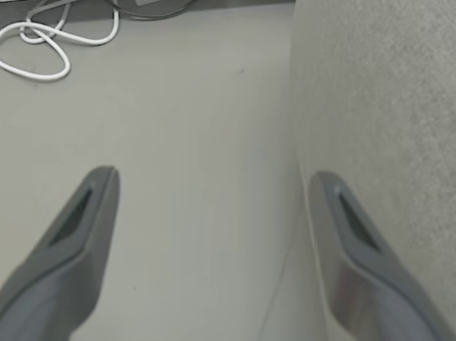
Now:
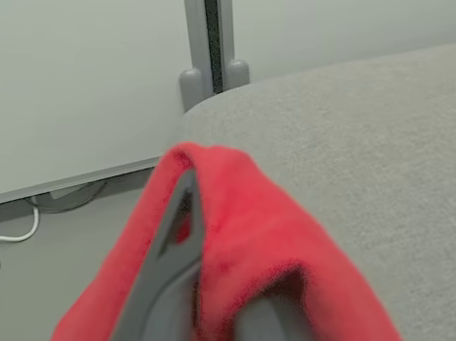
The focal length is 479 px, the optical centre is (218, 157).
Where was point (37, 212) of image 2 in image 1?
[118, 16]
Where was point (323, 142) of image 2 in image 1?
out of view
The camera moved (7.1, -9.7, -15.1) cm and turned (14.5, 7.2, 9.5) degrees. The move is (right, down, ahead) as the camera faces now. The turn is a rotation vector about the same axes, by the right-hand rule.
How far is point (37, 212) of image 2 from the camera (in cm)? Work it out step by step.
Same point in image 1: (118, 16)
Lens distortion: small
Without the rotation = (118, 16) rotated by (-14.5, -7.2, -9.5) degrees = (46, 161)
Shift in y = 161 - 212 = -51 px
Pixels from centre = 161 - 157 = 4 px
Depth = (focal length * move down - pixels from centre * move ahead) / shift = (479 * (-9.7) - 4 * (-15.1)) / (-51) = (-4646.3 - (-60.4)) / (-51) = -4585.9 / (-51) = 89.9 cm
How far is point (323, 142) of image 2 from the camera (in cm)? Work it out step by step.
Same point in image 1: out of view, so can't triangulate
Estimated depth: about 39.4 cm
